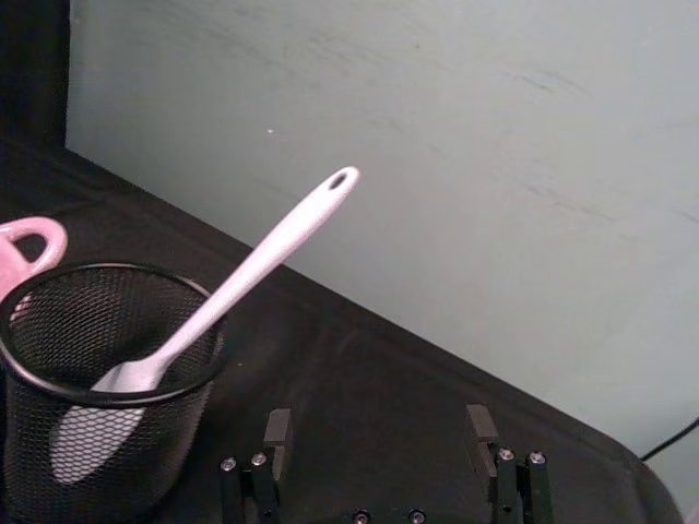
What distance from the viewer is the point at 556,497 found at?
0.351 metres

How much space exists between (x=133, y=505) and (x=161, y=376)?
65 mm

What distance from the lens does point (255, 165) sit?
772 millimetres

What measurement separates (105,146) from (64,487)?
2.735ft

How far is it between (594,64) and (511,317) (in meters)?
0.399

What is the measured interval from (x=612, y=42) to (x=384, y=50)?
0.995 feet

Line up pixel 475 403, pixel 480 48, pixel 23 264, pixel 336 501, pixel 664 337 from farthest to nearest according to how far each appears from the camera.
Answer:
pixel 664 337
pixel 480 48
pixel 475 403
pixel 336 501
pixel 23 264

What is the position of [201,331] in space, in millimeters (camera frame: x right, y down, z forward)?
(-71, 33, 207)

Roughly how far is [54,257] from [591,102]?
25.47 inches

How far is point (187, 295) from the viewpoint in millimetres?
218

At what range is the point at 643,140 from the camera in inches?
23.06

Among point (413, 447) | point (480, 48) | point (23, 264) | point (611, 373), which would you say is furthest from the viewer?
point (611, 373)

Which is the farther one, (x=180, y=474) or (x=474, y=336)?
(x=474, y=336)

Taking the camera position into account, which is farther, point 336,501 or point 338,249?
point 338,249

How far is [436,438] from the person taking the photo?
1.127ft

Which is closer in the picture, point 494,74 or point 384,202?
point 494,74

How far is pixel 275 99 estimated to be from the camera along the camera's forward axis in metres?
0.717

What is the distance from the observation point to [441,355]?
428 mm

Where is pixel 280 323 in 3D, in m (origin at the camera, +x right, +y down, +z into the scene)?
(-0.060, 0.053, 0.379)

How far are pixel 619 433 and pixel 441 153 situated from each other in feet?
1.945

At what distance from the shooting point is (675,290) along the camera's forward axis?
64.2 cm

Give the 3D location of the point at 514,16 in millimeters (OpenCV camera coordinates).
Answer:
(225, -334, 577)

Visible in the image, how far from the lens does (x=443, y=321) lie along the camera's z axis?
30.71 inches
